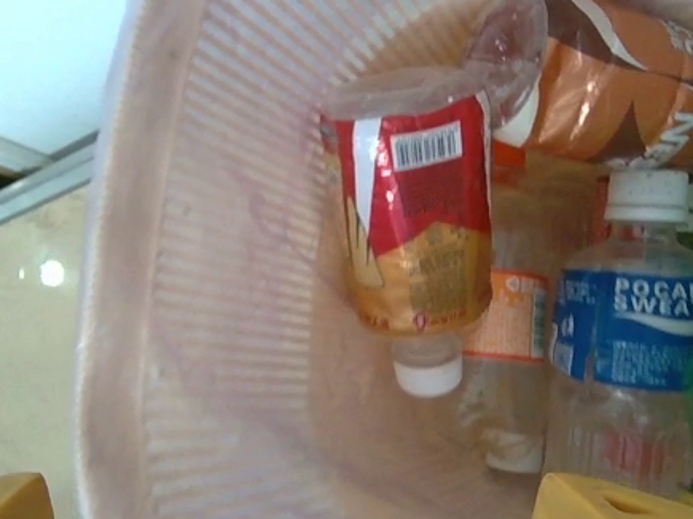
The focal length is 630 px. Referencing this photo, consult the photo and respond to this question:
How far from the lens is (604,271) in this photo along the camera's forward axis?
0.886 feet

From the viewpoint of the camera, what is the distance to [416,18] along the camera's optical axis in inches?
10.06

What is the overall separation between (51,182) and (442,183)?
1.910 ft

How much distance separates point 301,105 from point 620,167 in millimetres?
132

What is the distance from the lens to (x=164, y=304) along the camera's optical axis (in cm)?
18.2

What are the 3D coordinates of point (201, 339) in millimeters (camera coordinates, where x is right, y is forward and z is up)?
(-45, 191, -25)

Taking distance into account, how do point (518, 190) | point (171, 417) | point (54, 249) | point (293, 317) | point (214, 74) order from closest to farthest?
point (171, 417)
point (214, 74)
point (293, 317)
point (518, 190)
point (54, 249)

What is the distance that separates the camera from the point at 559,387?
11.40 inches

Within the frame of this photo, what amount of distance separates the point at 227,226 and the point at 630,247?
0.17 meters

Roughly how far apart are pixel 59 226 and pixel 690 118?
598mm

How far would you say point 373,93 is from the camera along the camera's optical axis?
0.22m

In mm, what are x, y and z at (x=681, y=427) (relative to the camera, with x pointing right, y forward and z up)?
(134, 262, -68)

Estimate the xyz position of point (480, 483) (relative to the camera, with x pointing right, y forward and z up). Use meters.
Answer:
(0.065, 0.308, -0.109)

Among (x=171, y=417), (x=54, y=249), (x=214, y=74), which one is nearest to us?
(x=171, y=417)

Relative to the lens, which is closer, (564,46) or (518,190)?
(564,46)

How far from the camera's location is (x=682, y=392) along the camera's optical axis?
0.853 feet

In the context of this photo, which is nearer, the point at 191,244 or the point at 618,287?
the point at 191,244

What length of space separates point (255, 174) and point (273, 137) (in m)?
0.02

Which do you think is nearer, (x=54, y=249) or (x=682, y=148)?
(x=682, y=148)

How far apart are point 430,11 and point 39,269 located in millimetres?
558

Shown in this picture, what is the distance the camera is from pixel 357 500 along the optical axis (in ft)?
0.74

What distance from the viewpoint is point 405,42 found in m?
0.26

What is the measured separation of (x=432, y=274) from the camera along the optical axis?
9.33 inches
